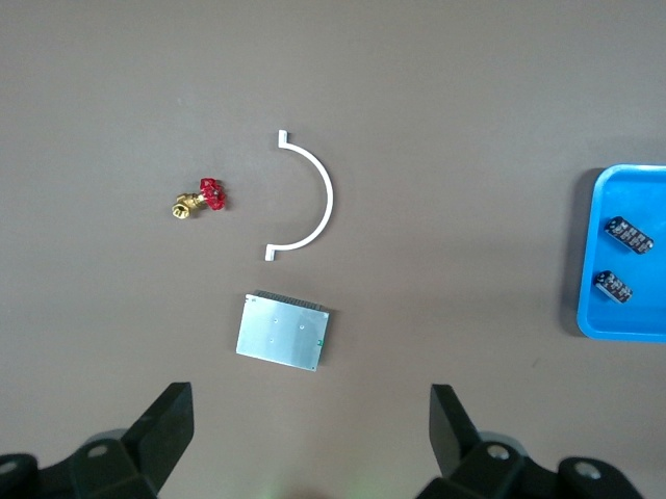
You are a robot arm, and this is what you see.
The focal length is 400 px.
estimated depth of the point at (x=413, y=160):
61 centimetres.
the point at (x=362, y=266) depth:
64 centimetres.
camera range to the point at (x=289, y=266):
64 centimetres.
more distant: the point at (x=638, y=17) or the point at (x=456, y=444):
The point at (x=638, y=17).
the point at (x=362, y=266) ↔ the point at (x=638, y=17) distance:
53 centimetres.
